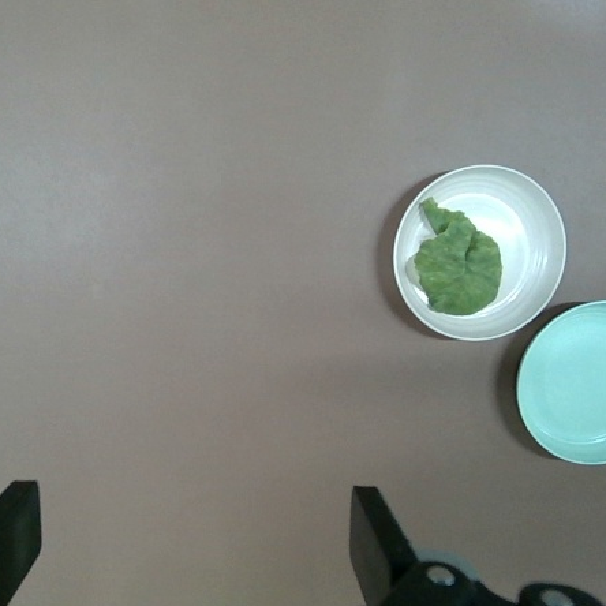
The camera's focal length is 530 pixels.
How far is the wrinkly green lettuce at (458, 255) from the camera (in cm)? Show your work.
True size ≈ 11.5 cm
Opposite edges: (451, 314), (464, 214)
Size in pixels = √((464 - 451)² + (314 - 214)²) = 101 px
Depth = focal length · true size / size in pixels = 530 · 11.5 / 101 = 60.3 cm
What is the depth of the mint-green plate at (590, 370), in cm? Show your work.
True size ≈ 19.4 cm
Opposite edges: (589, 303), (589, 463)
Size in pixels = 463 - 303 = 160 px
Depth = focal length · true size / size in pixels = 530 · 19.4 / 160 = 64.3 cm
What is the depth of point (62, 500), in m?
0.64
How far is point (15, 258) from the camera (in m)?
0.60
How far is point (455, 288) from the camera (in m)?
0.60
